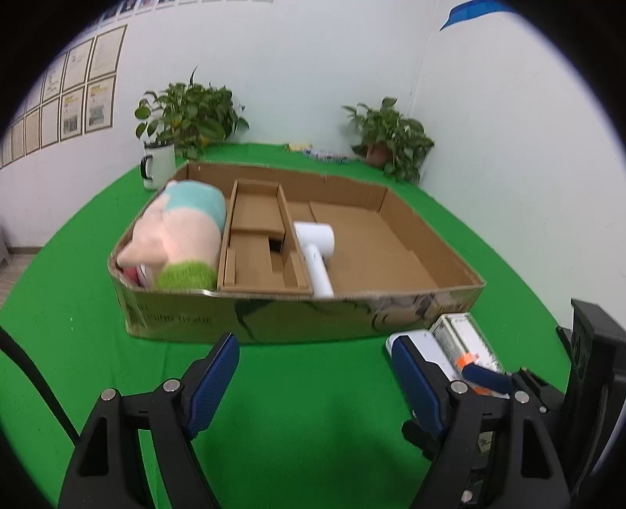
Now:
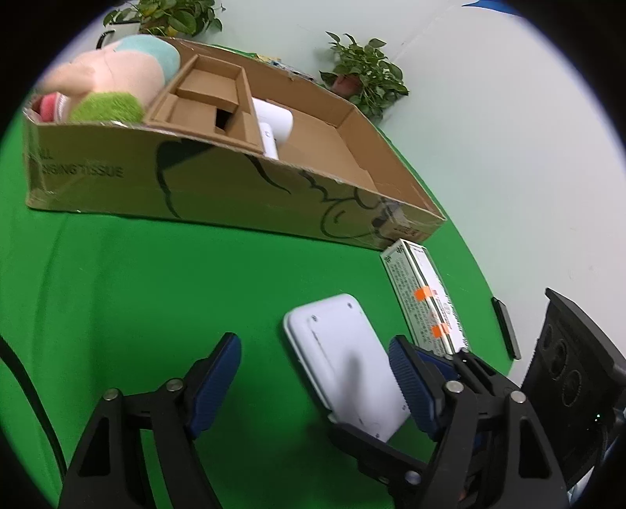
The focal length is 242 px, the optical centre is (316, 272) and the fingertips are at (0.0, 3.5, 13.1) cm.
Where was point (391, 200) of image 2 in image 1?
[426, 293]
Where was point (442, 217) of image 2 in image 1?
[481, 284]
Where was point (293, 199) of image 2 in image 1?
[344, 317]
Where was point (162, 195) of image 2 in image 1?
[244, 331]
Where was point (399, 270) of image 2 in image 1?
[443, 343]
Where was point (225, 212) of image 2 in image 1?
[294, 334]
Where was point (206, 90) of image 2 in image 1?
[254, 221]
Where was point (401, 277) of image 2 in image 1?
[445, 349]
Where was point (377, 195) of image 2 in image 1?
[412, 295]
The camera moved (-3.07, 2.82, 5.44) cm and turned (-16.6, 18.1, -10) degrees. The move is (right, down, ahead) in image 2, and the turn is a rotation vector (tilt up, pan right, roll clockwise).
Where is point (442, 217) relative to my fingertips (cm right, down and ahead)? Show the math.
In image 1: (481, 284)
Lens distortion: too large to triangulate
Estimated depth ≈ 28.0 cm
Right of the camera ≈ 16.6 cm
Down from the camera ≈ -7.1 cm
From the fingertips = (right, down, depth) - fingertips = (16.6, -7.1, 28.0) - (0.0, 3.5, 13.1) = (16.6, -10.6, 14.9) cm
Between the fingers? no
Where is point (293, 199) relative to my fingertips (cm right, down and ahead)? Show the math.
In image 1: (344, 317)
Lens distortion: too large to triangulate
Estimated depth ≈ 17.1 cm
Right of the camera ≈ -1.7 cm
Down from the camera ≈ -5.3 cm
From the fingertips = (right, down, depth) - fingertips = (-1.7, -5.3, 17.1) - (0.0, 3.5, 13.1) = (-1.7, -8.8, 4.0) cm
Between the fingers? no
